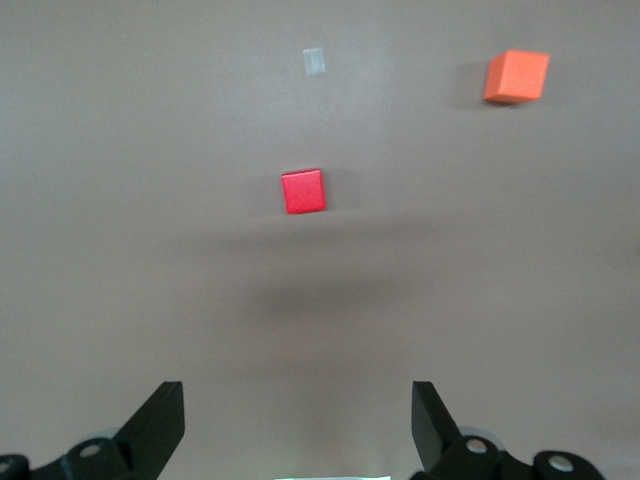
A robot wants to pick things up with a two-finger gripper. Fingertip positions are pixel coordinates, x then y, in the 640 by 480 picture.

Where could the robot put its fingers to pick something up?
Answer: [[502, 115], [521, 43]]

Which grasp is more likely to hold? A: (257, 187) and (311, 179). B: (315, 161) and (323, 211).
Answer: B

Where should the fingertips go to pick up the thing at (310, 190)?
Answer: [[277, 193], [331, 185]]

